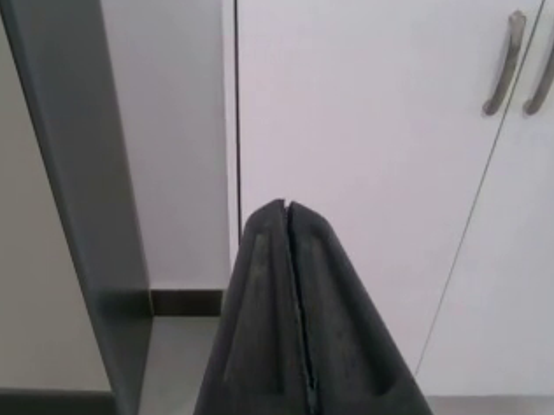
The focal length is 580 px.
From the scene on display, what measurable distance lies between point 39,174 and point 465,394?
757 millimetres

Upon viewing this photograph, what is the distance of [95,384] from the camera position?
0.895 meters

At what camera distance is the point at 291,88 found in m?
0.570

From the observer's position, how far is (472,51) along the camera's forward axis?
55.9cm

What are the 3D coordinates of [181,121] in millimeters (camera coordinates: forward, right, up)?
(947, -158, 138)

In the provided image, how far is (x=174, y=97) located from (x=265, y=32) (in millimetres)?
418

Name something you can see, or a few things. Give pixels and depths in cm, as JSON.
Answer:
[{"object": "white cabinet", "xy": [418, 186], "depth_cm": 66.2}, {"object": "dark cabinet", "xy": [58, 133], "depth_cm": 62.5}]

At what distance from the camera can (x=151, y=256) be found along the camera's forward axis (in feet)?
3.764

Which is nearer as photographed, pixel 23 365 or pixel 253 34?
pixel 253 34

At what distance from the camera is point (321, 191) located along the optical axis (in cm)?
65.7

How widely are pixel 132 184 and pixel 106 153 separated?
0.644ft

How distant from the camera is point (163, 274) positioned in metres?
1.180

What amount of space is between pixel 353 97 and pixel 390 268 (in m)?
0.262

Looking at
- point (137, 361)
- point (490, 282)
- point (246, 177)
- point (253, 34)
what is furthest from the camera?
point (137, 361)

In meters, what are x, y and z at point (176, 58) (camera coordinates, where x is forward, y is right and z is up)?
(0.877, -0.153, 0.221)

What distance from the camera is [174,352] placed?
115.9 centimetres

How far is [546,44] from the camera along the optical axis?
0.561m

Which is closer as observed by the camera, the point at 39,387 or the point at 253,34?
the point at 253,34
